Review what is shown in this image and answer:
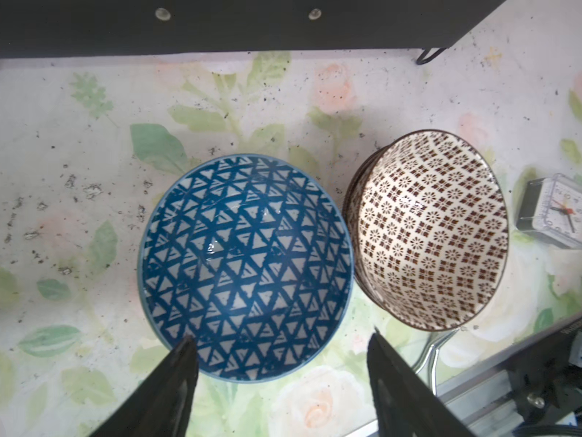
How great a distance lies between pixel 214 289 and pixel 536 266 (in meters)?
0.341

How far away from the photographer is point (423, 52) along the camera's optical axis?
24.0 cm

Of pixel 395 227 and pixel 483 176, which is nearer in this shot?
pixel 483 176

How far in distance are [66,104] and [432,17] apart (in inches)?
11.08

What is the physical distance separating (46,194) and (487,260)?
1.037ft

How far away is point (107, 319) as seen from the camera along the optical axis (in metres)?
0.178

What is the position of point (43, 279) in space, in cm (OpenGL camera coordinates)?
(-17.5, -4.0, -16.9)

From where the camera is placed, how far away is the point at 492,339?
26.1 centimetres

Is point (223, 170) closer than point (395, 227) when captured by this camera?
Yes

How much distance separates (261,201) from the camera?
0.172 metres

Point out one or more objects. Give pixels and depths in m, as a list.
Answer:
- brown-dotted bowl (431, 230): 0.207 m

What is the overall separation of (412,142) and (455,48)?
189 millimetres

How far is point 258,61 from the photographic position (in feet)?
0.689

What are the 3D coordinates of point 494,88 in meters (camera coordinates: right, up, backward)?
(0.226, 0.135, -0.274)

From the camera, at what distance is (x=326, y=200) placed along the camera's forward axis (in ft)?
0.435

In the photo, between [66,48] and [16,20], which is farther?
[66,48]

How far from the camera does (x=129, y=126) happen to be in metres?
0.185

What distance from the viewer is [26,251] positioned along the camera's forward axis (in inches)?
6.57
